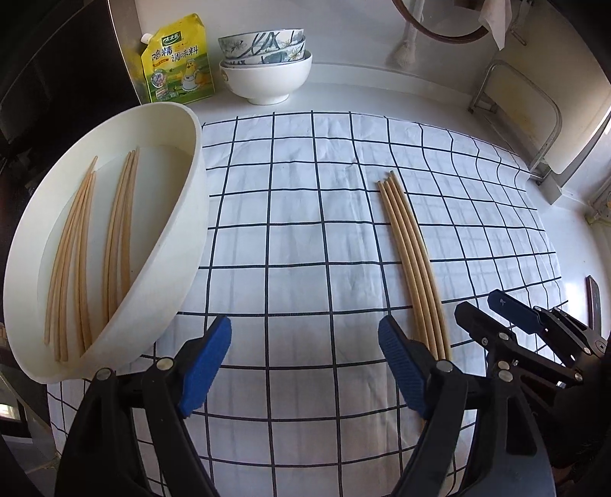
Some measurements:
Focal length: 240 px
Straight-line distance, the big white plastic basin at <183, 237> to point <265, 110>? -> 26.5 cm.
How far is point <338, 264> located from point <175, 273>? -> 12.0 cm.
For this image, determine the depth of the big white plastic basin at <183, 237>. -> 12.2 cm.
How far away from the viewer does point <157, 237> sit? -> 16.6 cm.
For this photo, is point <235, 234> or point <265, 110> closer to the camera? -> Point <235, 234>.
